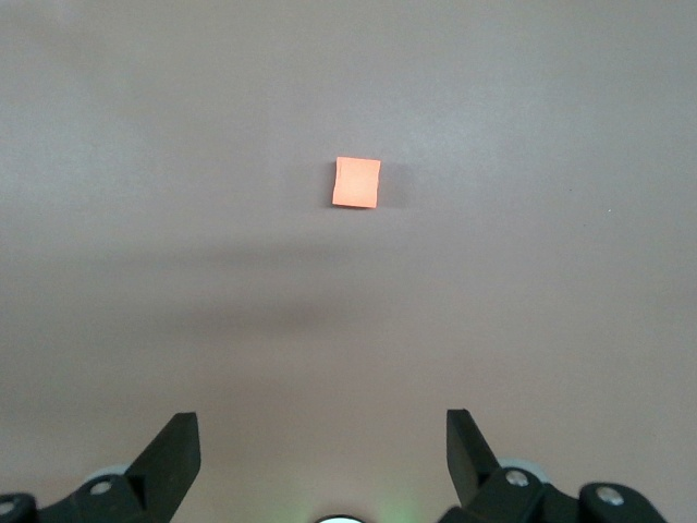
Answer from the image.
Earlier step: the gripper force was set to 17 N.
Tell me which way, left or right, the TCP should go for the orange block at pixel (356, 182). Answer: right
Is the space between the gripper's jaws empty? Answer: Yes, nothing is held.
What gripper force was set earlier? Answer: 17 N
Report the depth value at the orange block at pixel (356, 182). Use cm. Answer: 57.3 centimetres
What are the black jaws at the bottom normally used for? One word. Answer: Gripping
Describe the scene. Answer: A small, squarish orange item sits alone on a plain grey-beige surface, with soft shadows around it. Two black gripper jaws reach in from the bottom corners, and part of a bright round shape shows at the bottom edge between them.
